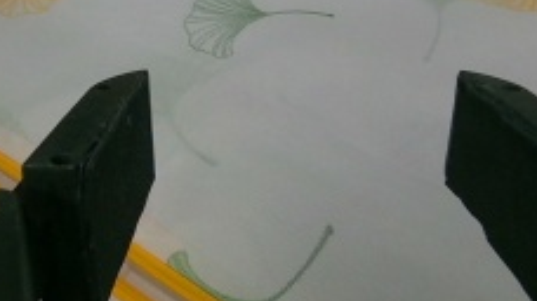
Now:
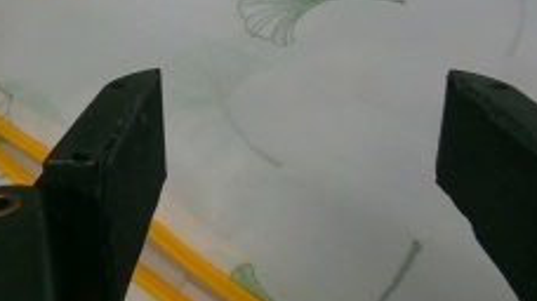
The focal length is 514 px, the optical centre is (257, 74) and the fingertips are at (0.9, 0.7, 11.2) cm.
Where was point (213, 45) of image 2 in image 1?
[160, 60]
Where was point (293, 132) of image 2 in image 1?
[229, 135]
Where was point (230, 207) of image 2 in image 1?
[169, 203]
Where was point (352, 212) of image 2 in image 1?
[277, 204]
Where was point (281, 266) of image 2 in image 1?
[214, 253]
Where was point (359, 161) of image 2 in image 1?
[287, 159]
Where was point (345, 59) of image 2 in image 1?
[278, 69]
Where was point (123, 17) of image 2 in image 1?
[80, 36]
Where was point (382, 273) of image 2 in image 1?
[300, 255]
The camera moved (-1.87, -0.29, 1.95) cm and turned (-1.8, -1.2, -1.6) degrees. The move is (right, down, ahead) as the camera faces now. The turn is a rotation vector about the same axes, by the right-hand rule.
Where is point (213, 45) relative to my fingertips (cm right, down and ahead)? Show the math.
Match in image 1: (160, 60)
Lens distortion: small
With the camera's turn undone = (160, 60) rotated by (1.8, 1.2, 1.6) degrees = (172, 41)
Shift in x = 172 − 213 = -41 px
Pixels from centre = 172 − 257 = -85 px
Depth = (focal length × move right − pixels from centre × move ahead) / shift = (514 × (-1.87) − (-85) × 1.95) / (-41) = (-961.18 − (-165.75)) / (-41) = -795.43 / (-41) = 19.4 cm
Right of the camera = (x − centre x) × depth / focal length = (213 − 257) × 19.4 / 514 = -1.7 cm
Down from the camera = (y − centre y) × depth / focal length = (45 − 74) × 19.4 / 514 = -1.1 cm
From the fingertips = (right, down, depth) − fingertips = (-1.7, -1.1, 19.4) − (0.9, 0.7, 11.2) = (-2.6, -1.8, 8.2) cm
Between the fingers? no
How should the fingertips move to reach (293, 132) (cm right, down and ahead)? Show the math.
Match in image 1: (229, 135)
Lens distortion: small
With the camera's turn undone = (229, 135) rotated by (1.8, 1.2, 1.6) degrees = (238, 118)
Shift in x = 238 − 293 = -55 px
Pixels from centre = 238 − 257 = -19 px
Depth = (focal length × move right − pixels from centre × move ahead) / shift = (514 × (-1.87) − (-19) × 1.95) / (-55) = (-961.18 − (-37.05)) / (-55) = -924.13 / (-55) = 16.8 cm
Right of the camera = (x − centre x) × depth / focal length = (293 − 257) × 16.8 / 514 = 1.2 cm
Down from the camera = (y − centre y) × depth / focal length = (132 − 74) × 16.8 / 514 = 1.9 cm
From the fingertips = (right, down, depth) − fingertips = (1.2, 1.9, 16.8) − (0.9, 0.7, 11.2) = (0.3, 1.2, 5.6) cm
Between the fingers? no
